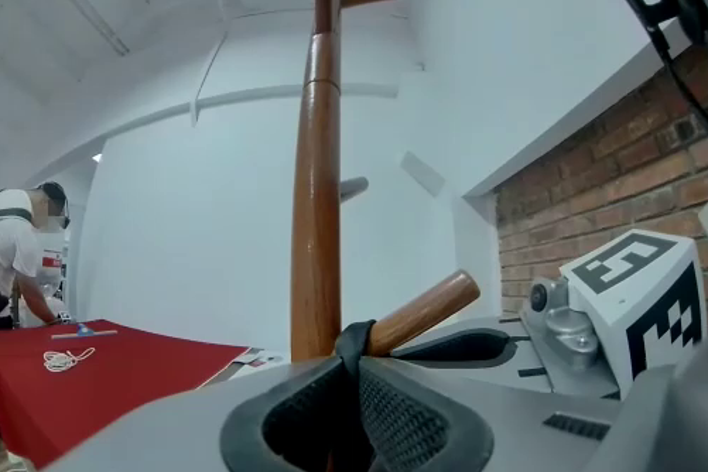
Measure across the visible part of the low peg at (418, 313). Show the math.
True size ≈ 1.6 cm
Edges: (411, 301), (429, 330)
Size in the image = √((429 - 411)² + (330 - 301)²) = 34 px
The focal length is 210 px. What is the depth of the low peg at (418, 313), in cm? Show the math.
Distance from the camera = focal length × true size / size in the image = 210 × 1.6 / 34 = 9.9 cm
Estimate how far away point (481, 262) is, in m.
0.750
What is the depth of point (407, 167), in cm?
89.0
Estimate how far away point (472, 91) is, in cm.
58.3
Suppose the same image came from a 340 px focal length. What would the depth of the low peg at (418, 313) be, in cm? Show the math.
Distance from the camera = focal length × true size / size in the image = 340 × 1.6 / 34 = 16.0 cm
